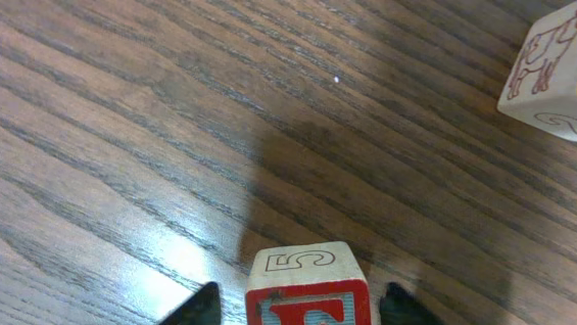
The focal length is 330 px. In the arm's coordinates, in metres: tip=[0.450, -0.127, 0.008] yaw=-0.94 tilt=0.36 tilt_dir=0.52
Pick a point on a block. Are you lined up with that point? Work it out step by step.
Block: pixel (308, 313)
Going straight down, the gripper lands at: (295, 301)
Offset right in the picture: about 0.003 m
Offset up in the picture: about 0.005 m (as if seen from straight overhead; perspective puts the point's pixel below the landing spot)
Picture right, in the arm's axes = (cos(yaw), sin(yaw)) = (cos(-0.94), sin(-0.94)) = (0.590, -0.808)
Picture up, in the arm's axes = (-sin(yaw), cos(yaw)) = (0.808, 0.590)
Move = offset right * picture right + offset up * picture up = 0.003 * (0.590, -0.808) + 0.005 * (0.808, 0.590) = (0.006, 0.001) m
Goal = tip + move = (0.450, -0.127) + (0.006, 0.001) = (0.456, -0.126) m
Distance to move = sqrt(0.006^2 + 0.001^2) = 0.006 m
Lined up (within 0.02 m)? 0.006 < 0.02, so yes
